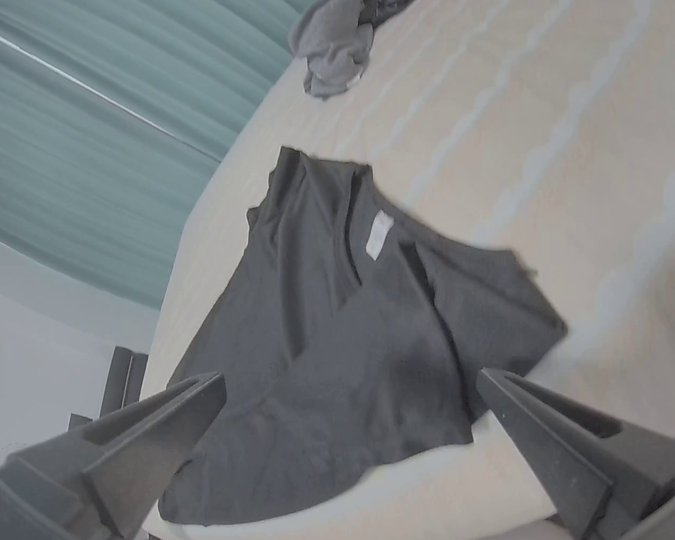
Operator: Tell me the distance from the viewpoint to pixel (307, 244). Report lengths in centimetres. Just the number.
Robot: 28.9
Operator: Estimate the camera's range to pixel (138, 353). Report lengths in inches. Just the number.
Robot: 79.3
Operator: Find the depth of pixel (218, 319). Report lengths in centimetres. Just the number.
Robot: 41.6
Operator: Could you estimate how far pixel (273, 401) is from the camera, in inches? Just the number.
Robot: 9.3
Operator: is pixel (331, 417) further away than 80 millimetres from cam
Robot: yes
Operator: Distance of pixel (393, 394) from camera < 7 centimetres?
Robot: no
